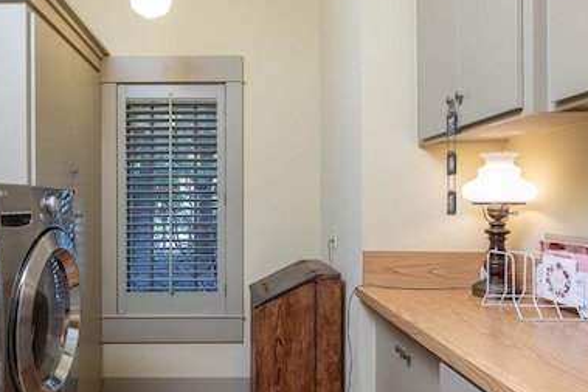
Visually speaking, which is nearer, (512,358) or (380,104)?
(512,358)

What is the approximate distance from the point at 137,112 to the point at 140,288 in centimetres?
108

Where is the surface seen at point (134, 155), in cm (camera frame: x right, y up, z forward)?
(-99, 25, 258)

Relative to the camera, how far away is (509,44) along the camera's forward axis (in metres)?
1.33

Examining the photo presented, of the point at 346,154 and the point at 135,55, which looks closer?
the point at 346,154

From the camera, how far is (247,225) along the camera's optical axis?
2683 millimetres

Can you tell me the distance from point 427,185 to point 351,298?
0.58 m

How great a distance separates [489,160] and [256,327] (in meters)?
1.17

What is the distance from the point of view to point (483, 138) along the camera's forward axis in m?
1.86

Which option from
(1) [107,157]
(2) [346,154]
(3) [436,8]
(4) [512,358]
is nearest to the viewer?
(4) [512,358]

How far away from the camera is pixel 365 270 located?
1869mm

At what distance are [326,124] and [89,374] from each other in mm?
1919

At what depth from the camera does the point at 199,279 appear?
262cm

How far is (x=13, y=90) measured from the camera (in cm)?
161

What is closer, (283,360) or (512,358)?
(512,358)

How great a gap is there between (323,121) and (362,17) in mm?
838

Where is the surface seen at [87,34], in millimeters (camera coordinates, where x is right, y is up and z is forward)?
(-1101, 858, 2217)

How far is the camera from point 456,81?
1599 mm

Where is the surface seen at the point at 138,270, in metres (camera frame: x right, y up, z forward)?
(-0.96, -0.46, 2.57)

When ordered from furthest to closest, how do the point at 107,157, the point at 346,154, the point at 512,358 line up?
1. the point at 107,157
2. the point at 346,154
3. the point at 512,358

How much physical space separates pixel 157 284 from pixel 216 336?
484 millimetres

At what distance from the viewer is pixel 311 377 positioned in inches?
79.2

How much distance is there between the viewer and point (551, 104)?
49.2 inches
